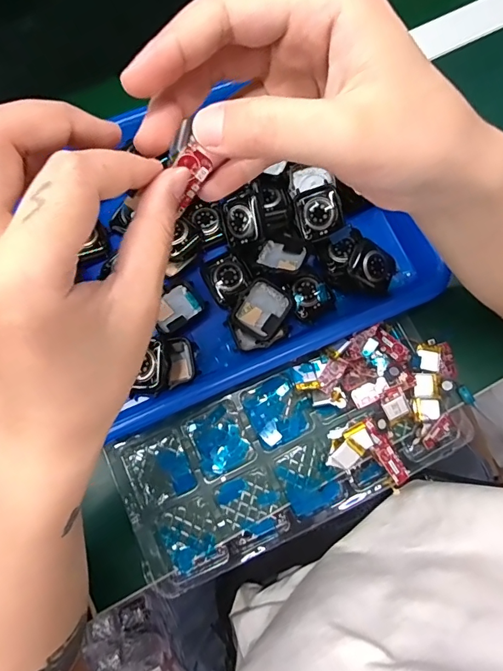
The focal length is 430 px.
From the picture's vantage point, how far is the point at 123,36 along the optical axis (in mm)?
923

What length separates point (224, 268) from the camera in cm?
34.4

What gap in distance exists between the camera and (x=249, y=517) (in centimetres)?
33.0

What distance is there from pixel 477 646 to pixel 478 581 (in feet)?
0.149

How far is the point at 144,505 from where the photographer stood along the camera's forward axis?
327 millimetres

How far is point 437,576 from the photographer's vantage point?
0.285 m

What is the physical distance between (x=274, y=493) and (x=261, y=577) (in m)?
0.201

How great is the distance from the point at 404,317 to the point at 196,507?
222 mm

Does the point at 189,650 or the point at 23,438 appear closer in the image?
the point at 23,438

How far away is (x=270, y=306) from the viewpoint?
0.339 meters

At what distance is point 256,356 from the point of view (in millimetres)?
341

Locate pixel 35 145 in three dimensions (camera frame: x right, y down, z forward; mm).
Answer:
(-67, -59, 135)

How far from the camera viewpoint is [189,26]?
143mm

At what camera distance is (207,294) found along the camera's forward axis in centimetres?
34.7

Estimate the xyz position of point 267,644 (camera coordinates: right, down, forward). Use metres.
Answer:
(0.011, 0.217, 0.303)

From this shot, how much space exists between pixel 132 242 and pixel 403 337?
254mm

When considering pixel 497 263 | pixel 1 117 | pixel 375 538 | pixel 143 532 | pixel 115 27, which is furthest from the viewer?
pixel 115 27

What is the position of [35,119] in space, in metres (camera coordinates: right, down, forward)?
(-0.067, -0.067, 0.133)

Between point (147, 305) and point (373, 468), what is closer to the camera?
point (147, 305)

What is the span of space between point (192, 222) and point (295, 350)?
0.431 ft

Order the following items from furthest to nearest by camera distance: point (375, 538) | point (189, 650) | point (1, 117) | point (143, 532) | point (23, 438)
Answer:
1. point (189, 650)
2. point (375, 538)
3. point (143, 532)
4. point (23, 438)
5. point (1, 117)

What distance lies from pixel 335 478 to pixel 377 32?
0.286 meters

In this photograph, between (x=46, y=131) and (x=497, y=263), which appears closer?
(x=46, y=131)
